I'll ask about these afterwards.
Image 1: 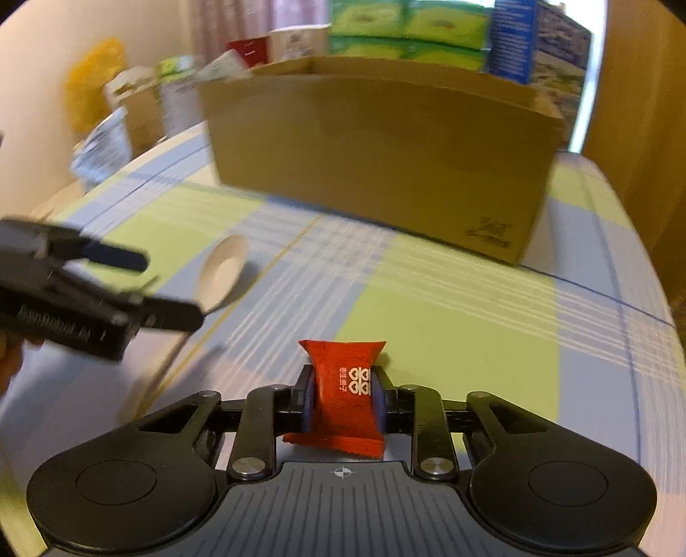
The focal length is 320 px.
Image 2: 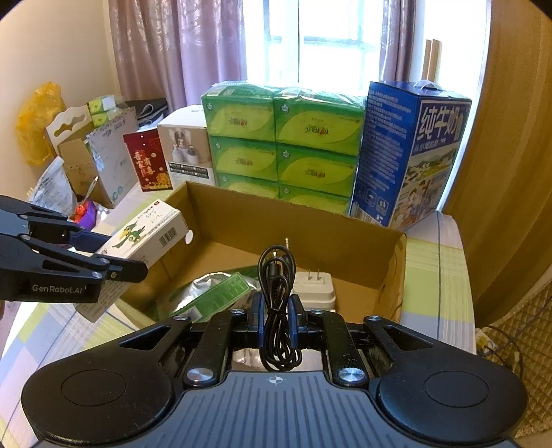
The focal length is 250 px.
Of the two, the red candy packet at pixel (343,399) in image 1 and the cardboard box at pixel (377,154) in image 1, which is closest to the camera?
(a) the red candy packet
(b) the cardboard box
(a)
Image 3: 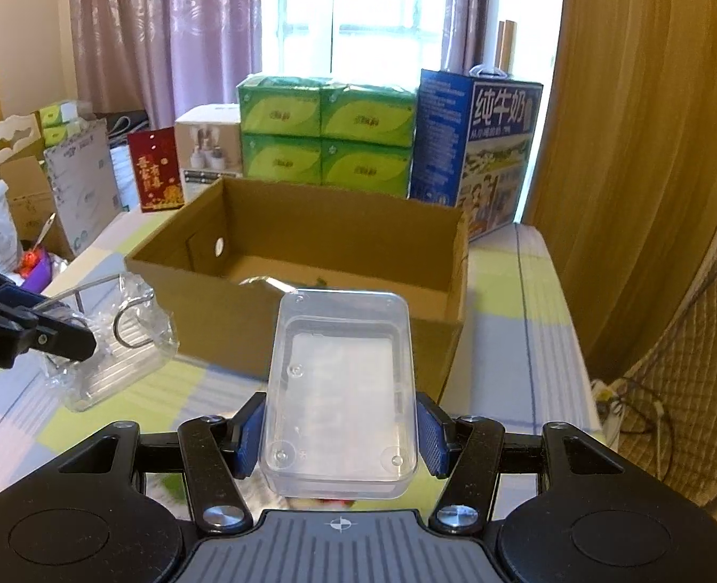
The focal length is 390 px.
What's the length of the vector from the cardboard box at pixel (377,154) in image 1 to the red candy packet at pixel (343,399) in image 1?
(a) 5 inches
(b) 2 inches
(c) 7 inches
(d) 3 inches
(c)
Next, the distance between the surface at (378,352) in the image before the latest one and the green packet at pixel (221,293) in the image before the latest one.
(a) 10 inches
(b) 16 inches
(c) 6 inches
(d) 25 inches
(a)
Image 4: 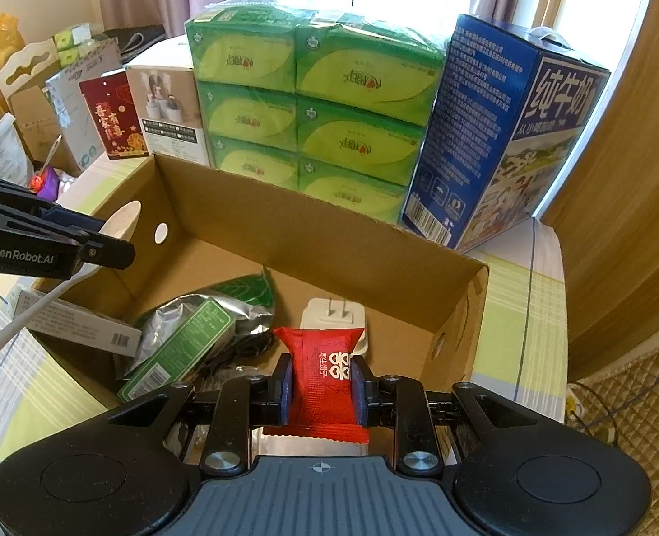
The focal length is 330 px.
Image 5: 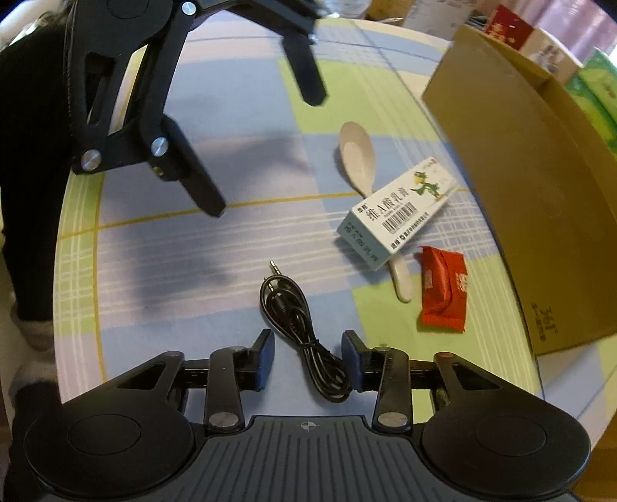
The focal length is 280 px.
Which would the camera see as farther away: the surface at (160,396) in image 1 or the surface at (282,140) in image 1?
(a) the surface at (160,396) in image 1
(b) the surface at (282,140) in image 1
(b)
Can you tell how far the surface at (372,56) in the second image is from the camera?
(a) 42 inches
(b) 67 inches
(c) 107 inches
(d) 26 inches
(a)
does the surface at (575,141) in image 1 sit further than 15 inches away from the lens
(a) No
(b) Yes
(b)
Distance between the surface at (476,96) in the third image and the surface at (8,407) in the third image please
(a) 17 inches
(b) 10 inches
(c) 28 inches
(c)
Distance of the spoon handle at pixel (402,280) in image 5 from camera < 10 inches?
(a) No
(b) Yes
(b)
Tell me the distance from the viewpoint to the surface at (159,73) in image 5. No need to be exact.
3 inches
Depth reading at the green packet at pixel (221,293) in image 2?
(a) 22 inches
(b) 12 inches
(b)
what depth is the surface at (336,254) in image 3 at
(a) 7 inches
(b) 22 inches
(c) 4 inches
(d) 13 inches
(b)
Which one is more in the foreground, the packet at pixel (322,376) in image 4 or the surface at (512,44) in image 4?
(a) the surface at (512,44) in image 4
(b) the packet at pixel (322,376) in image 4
(b)
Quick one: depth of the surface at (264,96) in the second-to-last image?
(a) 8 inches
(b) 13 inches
(b)
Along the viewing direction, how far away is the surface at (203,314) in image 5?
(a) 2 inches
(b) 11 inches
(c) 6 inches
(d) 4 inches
(c)
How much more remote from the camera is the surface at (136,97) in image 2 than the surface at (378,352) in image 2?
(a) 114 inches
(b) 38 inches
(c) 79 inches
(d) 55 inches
(d)
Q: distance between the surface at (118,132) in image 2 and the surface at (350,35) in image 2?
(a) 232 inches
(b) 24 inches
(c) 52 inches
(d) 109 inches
(c)
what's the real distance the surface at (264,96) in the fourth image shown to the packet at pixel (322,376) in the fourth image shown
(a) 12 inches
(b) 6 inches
(a)
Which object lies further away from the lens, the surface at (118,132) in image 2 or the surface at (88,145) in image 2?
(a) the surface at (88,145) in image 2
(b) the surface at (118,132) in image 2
(b)
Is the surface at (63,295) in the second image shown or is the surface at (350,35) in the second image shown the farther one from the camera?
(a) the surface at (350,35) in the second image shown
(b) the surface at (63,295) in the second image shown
(a)
